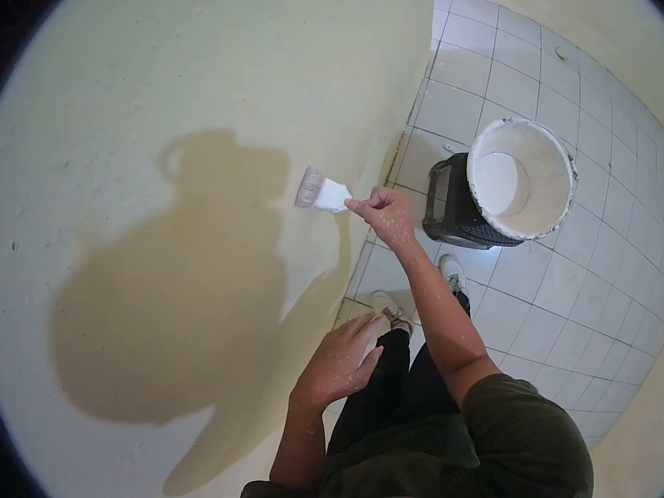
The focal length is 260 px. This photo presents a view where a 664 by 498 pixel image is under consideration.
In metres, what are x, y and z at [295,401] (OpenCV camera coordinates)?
(-0.053, 0.205, 0.301)

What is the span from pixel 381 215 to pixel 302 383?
0.889ft

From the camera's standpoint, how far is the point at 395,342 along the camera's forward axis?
0.974m

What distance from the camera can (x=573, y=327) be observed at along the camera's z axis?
891mm

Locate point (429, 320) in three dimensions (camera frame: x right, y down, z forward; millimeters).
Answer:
(157, 117, 382)

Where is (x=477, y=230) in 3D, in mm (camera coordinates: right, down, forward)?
(429, -58, 666)

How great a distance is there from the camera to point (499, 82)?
2.835 ft

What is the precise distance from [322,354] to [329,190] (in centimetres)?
24.8

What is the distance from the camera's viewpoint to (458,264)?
1.067 meters

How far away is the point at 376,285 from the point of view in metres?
1.206

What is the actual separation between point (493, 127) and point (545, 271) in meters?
0.957

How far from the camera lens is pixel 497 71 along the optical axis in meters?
0.846

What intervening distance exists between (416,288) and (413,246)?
69 mm

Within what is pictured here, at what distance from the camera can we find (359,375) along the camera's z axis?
318 millimetres

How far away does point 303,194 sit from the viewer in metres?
0.364

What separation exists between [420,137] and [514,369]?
4.348 ft

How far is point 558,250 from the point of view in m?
0.912
